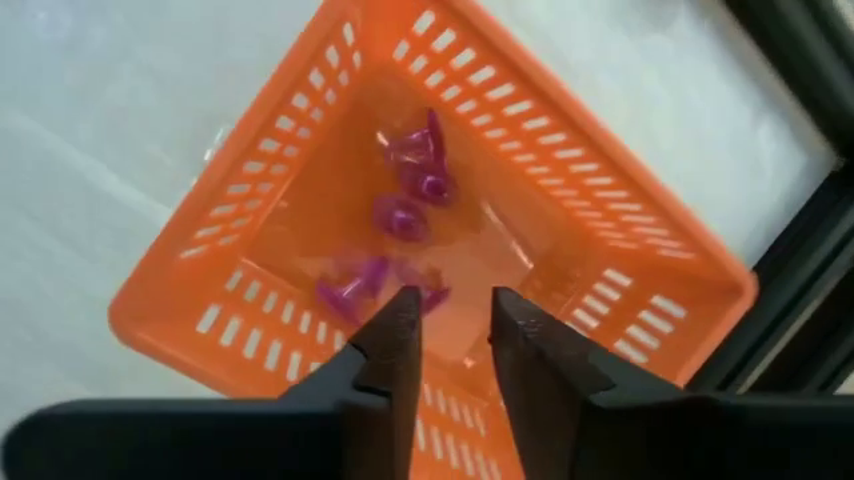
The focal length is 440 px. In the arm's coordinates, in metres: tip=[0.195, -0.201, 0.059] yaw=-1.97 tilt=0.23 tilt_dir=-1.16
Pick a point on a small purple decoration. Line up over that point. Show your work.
Small purple decoration: pixel (398, 214)
Spot straight below the gripper: (426, 255)
Gap right in the picture ~ -0.010 m
Gap up in the picture ~ 0.016 m
Picture right, in the arm's axes = (cos(yaw), sin(yaw)) = (cos(-1.97), sin(-1.97)) = (-0.389, -0.921)
Picture up, in the arm's axes = (-sin(yaw), cos(yaw)) = (0.921, -0.389)
Move = gap right * picture right + gap up * picture up = -0.010 * (-0.389, -0.921) + 0.016 * (0.921, -0.389) = (0.019, 0.003) m
Target = tip + move = (0.195, -0.201) + (0.019, 0.003) = (0.214, -0.198) m
Length of the move = sqrt(0.019**2 + 0.003**2) = 0.019 m
Lined up to begin with (within 0.02 m)? 0.019 < 0.02, so yes
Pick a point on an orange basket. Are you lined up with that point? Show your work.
Orange basket: pixel (565, 227)
Spot straight below the gripper: (426, 255)
Gap right in the picture ~ 0.059 m
Gap up in the picture ~ 0.010 m
Picture right, in the arm's axes = (cos(yaw), sin(yaw)) = (cos(-1.97), sin(-1.97)) = (-0.389, -0.921)
Picture up, in the arm's axes = (-sin(yaw), cos(yaw)) = (0.921, -0.389)
Move = gap right * picture right + gap up * picture up = 0.059 * (-0.389, -0.921) + 0.010 * (0.921, -0.389) = (-0.014, -0.058) m
Target = tip + move = (0.195, -0.201) + (-0.014, -0.058) = (0.181, -0.259) m
Length of the move = sqrt((-0.014)**2 + (-0.058)**2) = 0.060 m
Lined up (within 0.02 m)? 0.060 >= 0.02, so no
